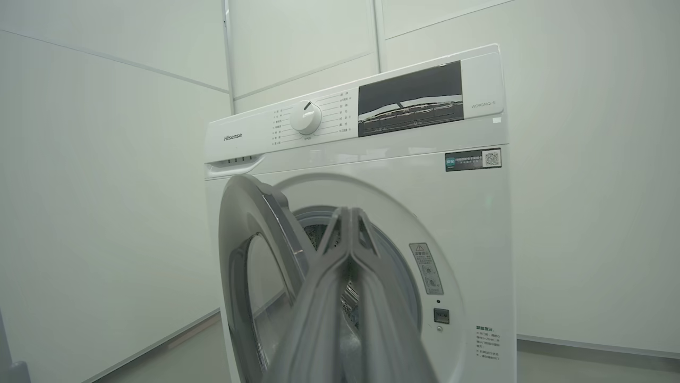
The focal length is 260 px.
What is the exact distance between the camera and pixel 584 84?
635 millimetres

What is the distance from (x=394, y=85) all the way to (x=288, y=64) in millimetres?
814

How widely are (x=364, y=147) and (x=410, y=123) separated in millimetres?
71

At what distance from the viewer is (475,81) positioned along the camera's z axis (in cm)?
30.9

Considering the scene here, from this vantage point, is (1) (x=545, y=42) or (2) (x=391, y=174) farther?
(1) (x=545, y=42)

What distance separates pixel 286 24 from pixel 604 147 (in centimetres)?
109.6

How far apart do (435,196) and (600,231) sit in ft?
2.310

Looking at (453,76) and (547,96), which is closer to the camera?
(453,76)

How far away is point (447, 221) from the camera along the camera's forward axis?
13.14 inches

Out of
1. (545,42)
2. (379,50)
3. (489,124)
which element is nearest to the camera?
(489,124)

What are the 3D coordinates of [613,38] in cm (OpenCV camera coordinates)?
(67.7, -37.1, 59.4)

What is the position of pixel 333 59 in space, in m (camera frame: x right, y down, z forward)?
(-0.015, -0.480, 0.957)

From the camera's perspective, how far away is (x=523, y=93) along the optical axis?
70.2 cm

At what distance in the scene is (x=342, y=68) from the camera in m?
0.955

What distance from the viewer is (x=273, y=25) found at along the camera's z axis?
1.031m

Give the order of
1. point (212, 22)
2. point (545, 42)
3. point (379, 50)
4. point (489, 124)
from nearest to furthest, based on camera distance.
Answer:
point (489, 124) → point (545, 42) → point (379, 50) → point (212, 22)

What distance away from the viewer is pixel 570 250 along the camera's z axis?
727mm

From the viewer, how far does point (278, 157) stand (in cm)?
46.1

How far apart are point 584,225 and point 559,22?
1.803 ft

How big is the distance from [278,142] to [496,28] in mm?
705

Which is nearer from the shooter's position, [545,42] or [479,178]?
[479,178]

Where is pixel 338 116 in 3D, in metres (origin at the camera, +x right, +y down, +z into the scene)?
(0.001, -0.113, 0.403)

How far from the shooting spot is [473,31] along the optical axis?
29.02 inches
